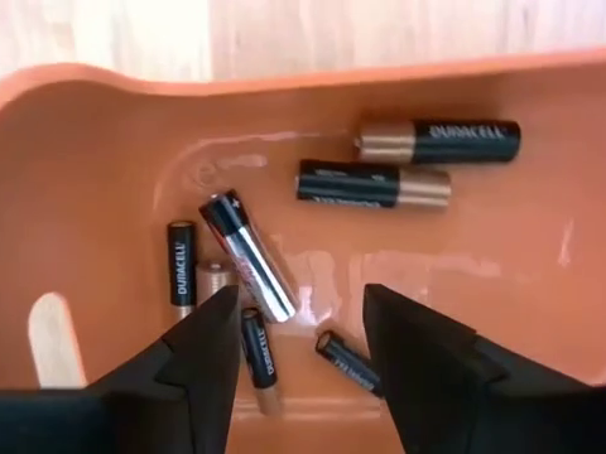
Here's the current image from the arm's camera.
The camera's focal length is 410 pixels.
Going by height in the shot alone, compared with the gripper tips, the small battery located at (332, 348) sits lower.
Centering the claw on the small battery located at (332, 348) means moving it 1.6 centimeters right and 3.8 centimeters down.
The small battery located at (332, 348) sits 15.1 centimeters from the camera.
